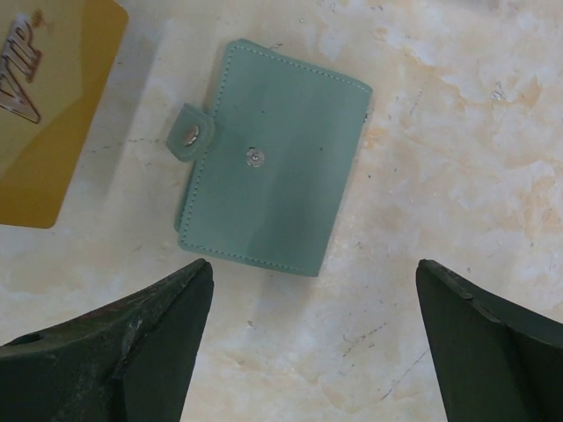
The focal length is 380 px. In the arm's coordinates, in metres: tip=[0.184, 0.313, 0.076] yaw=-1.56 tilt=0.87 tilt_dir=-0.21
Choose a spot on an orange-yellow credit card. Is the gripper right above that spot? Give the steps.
Orange-yellow credit card: at (28, 115)
Spot straight below the gripper: (295, 250)
Error right in the image ≈ -0.094 m
Error up in the image ≈ 0.052 m
Image right, in the arm's axes = (cos(yaw), sin(yaw)) = (cos(-1.56), sin(-1.56)) = (0.011, -1.000)
Image up, in the arm's axes = (-sin(yaw), cos(yaw)) = (1.000, 0.011)
Move = error right × image right + error up × image up = -0.094 × (0.011, -1.000) + 0.052 × (1.000, 0.011) = (0.051, 0.095) m
New position = tip + move = (0.184, 0.313) + (0.051, 0.095) = (0.235, 0.408) m
Distance to move = √(0.051² + 0.095²) = 0.108 m
Lined up (within 0.02 m)? 0.108 ≥ 0.02, so no
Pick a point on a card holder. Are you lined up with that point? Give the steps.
Card holder: at (274, 158)
Spot straight below the gripper: (295, 250)
Error right in the image ≈ -0.011 m
Error up in the image ≈ 0.046 m
Image right, in the arm's axes = (cos(yaw), sin(yaw)) = (cos(-1.56), sin(-1.56)) = (0.011, -1.000)
Image up, in the arm's axes = (-sin(yaw), cos(yaw)) = (1.000, 0.011)
Move = error right × image right + error up × image up = -0.011 × (0.011, -1.000) + 0.046 × (1.000, 0.011) = (0.046, 0.012) m
New position = tip + move = (0.184, 0.313) + (0.046, 0.012) = (0.230, 0.325) m
Distance to move = √(0.046² + 0.012²) = 0.048 m
Lined up (within 0.02 m)? 0.048 ≥ 0.02, so no
